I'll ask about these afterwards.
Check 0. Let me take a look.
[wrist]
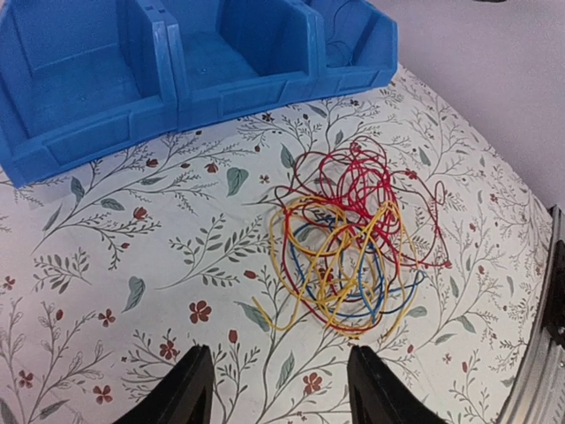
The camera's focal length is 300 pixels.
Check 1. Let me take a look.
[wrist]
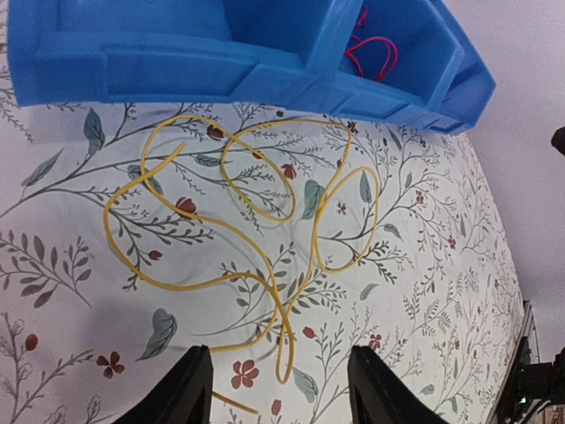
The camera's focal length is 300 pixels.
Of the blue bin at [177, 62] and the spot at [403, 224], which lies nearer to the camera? the blue bin at [177, 62]
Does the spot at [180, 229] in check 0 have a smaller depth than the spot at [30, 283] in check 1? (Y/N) N
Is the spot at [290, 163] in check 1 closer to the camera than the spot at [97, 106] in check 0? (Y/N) Y
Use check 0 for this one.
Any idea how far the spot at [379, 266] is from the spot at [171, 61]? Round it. 10 in
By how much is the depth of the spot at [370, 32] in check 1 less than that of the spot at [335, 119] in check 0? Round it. 3 in
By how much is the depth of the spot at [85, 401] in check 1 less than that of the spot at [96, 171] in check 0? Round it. 6 in
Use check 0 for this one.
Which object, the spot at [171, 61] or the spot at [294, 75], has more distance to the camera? the spot at [294, 75]
